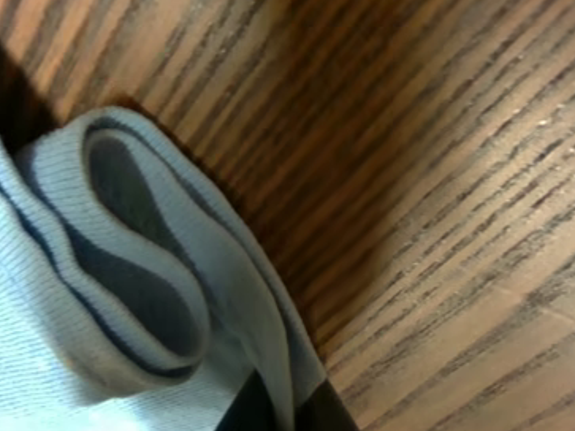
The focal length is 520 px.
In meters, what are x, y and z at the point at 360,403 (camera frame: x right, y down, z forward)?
(0.014, 0.036, 0.099)

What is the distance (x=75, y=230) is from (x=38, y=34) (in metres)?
0.029

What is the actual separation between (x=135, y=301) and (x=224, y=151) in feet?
0.100

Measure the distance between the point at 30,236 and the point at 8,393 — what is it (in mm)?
33

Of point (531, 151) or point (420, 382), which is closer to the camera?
point (531, 151)

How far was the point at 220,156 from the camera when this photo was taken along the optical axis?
0.074 meters

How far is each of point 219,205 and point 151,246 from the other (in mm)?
13

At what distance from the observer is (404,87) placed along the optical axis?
0.221ft

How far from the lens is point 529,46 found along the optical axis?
0.209 feet

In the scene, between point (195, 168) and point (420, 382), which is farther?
point (420, 382)

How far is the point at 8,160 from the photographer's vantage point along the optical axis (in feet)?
0.241

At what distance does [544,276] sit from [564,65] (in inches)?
1.33

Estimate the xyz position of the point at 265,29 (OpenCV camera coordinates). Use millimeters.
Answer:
(-3, -24, 65)

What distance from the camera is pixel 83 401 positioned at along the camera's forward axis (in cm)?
8.9

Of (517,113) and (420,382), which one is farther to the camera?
(420,382)

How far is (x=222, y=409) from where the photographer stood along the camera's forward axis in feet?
0.306

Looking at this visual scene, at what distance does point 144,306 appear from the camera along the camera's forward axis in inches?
3.35

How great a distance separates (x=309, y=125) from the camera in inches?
2.80

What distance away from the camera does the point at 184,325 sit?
0.085 metres

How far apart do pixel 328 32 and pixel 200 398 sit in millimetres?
66

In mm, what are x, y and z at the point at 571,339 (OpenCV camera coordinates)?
(48, 21, 88)
